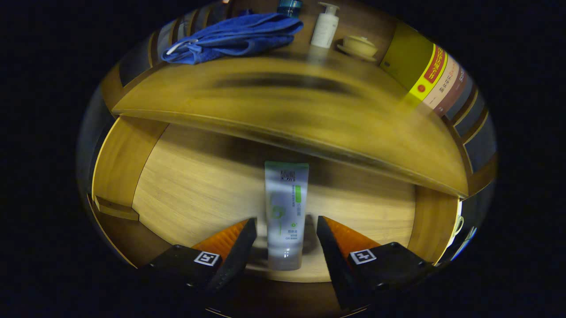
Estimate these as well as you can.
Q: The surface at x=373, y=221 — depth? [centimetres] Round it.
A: 16cm
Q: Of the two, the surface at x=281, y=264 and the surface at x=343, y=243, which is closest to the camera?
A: The surface at x=343, y=243
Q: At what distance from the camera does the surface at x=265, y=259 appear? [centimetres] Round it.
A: 14cm
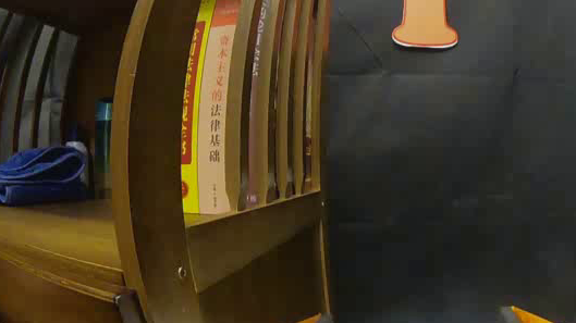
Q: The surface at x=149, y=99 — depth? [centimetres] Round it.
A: 18cm
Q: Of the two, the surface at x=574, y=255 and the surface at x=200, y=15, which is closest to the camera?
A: The surface at x=200, y=15
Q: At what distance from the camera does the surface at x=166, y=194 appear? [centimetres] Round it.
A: 18cm
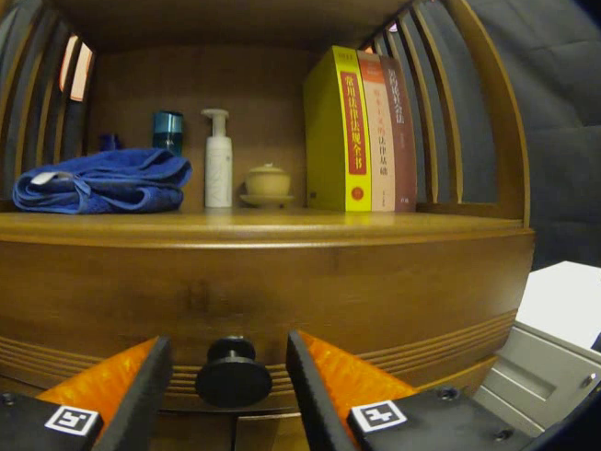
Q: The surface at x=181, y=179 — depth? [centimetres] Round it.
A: 36cm
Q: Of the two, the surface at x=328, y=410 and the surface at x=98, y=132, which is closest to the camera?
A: The surface at x=328, y=410
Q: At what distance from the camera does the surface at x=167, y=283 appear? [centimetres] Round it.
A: 18cm
